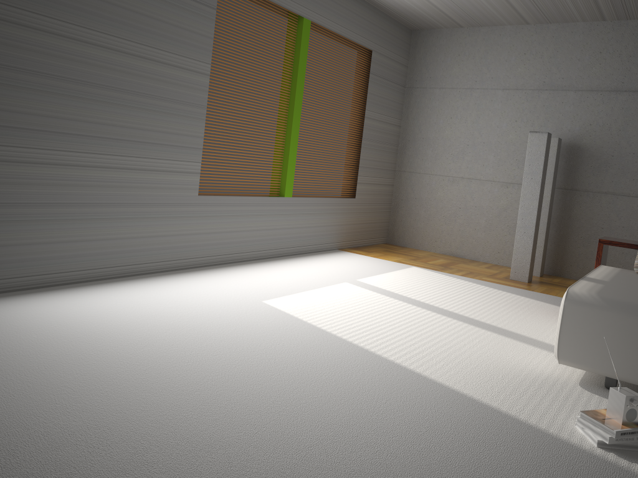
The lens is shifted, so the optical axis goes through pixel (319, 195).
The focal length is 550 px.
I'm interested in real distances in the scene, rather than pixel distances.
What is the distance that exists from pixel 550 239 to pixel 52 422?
6229 mm

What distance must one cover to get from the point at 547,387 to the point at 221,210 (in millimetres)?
3209

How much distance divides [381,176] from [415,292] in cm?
300

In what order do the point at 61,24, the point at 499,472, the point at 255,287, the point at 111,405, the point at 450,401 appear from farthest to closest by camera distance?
the point at 255,287 > the point at 61,24 > the point at 450,401 > the point at 111,405 > the point at 499,472

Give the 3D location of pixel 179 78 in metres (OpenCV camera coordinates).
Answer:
(-1.16, -0.97, 4.58)

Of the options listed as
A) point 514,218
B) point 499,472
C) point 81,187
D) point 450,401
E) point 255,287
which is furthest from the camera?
point 514,218

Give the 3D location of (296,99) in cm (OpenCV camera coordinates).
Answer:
(-24, -103, 594)

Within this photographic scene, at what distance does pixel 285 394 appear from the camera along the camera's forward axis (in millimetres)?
2529

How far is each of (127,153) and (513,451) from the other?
10.9ft

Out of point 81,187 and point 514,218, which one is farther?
point 514,218

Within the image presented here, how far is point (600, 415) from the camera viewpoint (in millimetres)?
2453

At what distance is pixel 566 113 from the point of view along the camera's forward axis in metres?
6.82

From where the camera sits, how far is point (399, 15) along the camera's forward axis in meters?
7.32

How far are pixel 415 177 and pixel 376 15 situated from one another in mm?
2308

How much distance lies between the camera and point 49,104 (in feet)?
12.1

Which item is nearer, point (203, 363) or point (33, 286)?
point (203, 363)

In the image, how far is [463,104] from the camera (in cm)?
756

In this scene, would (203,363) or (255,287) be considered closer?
(203,363)

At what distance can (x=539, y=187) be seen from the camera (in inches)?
240

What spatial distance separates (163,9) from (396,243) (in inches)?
194

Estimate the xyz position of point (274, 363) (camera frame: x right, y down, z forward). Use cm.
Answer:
(-23, 89, 291)

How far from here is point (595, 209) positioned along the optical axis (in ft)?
21.8

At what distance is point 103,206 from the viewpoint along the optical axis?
4138mm
